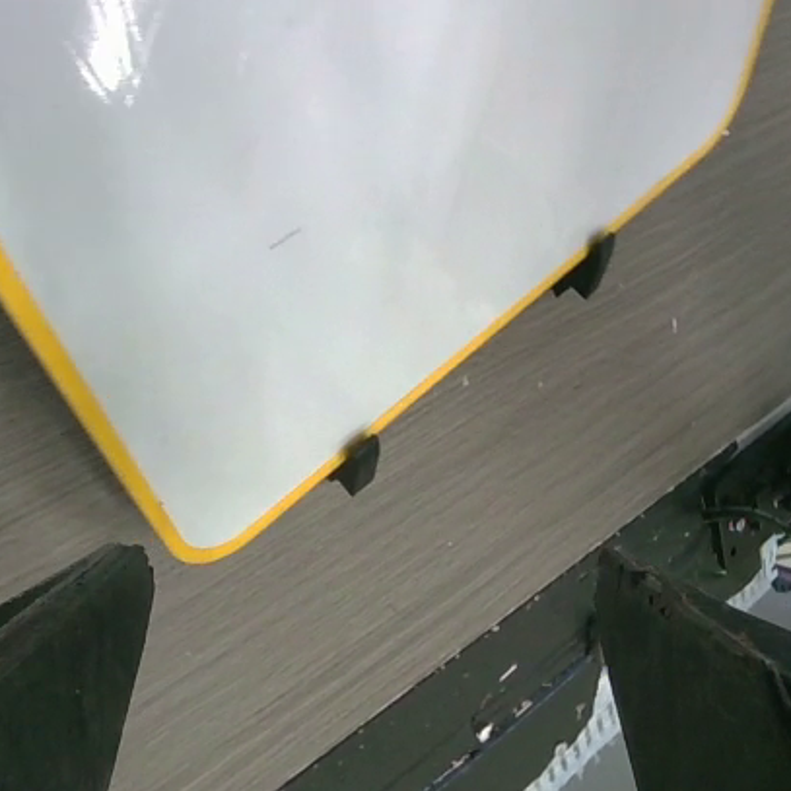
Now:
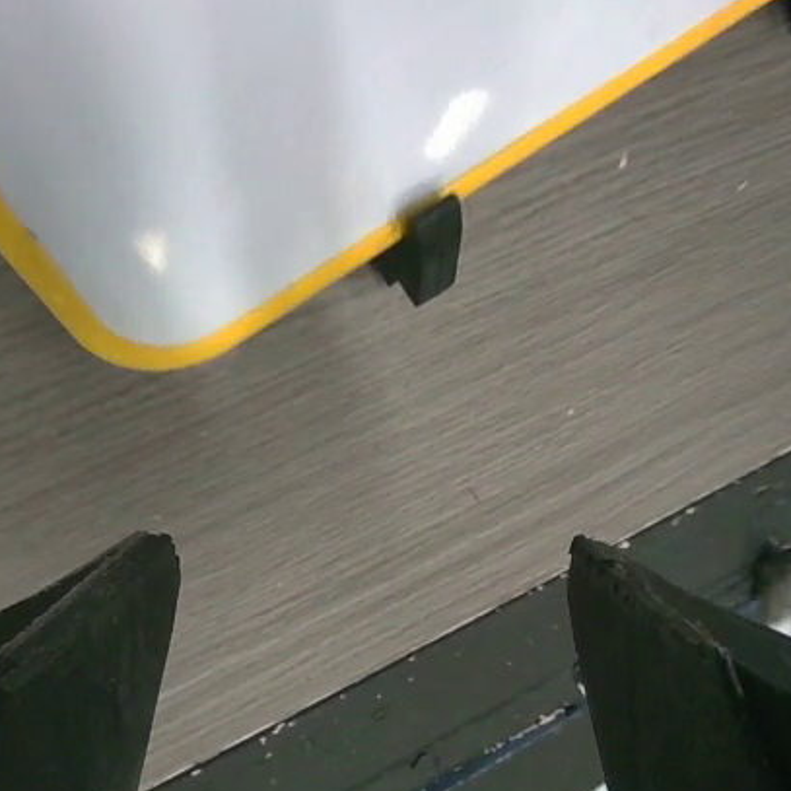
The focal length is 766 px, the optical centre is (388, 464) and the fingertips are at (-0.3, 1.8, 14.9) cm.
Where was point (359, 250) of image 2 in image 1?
[322, 471]
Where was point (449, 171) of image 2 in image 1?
[370, 419]
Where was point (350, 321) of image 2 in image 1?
[309, 506]
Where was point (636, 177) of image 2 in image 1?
[475, 390]
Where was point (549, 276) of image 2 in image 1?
[427, 459]
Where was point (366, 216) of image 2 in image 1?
[325, 453]
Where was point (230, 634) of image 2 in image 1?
[237, 730]
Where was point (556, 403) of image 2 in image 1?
[440, 539]
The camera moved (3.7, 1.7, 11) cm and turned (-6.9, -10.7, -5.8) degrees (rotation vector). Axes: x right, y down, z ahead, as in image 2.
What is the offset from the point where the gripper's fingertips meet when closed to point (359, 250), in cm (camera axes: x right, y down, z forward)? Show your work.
Match in image 1: (322, 471)
Lens distortion: small
Corrected for the turn = (322, 471) rotated by (6.9, 10.7, 5.8) degrees = (470, 379)
Parallax in y = 379 - 250 = 129 px
Pixels from centre = 379 - 464 = -85 px
Depth = (focal length * move down - pixels from centre * move ahead) / parallax = (766 * 1.7 - (-85) * 11) / 129 = (1302.2 - (-935)) / 129 = 2237.2 / 129 = 17.3 cm
Right of the camera = (x - centre x) * depth / focal length = (359 - 388) * 17.3 / 766 = -0.7 cm
Down from the camera = (y - centre y) * depth / focal length = (250 - 464) * 17.3 / 766 = -4.8 cm
From the fingertips = (right, down, depth) - fingertips = (-0.7, -4.8, 17.3) - (-0.3, 1.8, 14.9) = (-0.4, -6.6, 2.4) cm
Would closing now pinch that exact spot? no
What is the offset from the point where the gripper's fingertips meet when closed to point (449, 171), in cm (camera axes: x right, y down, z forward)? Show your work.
Match in image 1: (370, 419)
Lens distortion: small
Corrected for the turn = (370, 419) rotated by (6.9, 10.7, 5.8) degrees = (525, 330)
Parallax in y = 330 - 171 = 159 px
Pixels from centre = 330 - 464 = -134 px
Depth = (focal length * move down - pixels from centre * move ahead) / parallax = (766 * 1.7 - (-134) * 11) / 159 = (1302.2 - (-1474)) / 159 = 2776.2 / 159 = 17.5 cm
Right of the camera = (x - centre x) * depth / focal length = (449 - 388) * 17.5 / 766 = 1.4 cm
Down from the camera = (y - centre y) * depth / focal length = (171 - 464) * 17.5 / 766 = -6.7 cm
From the fingertips = (right, down, depth) - fingertips = (1.4, -6.7, 17.5) - (-0.3, 1.8, 14.9) = (1.7, -8.5, 2.6) cm
Would closing now pinch that exact spot? no
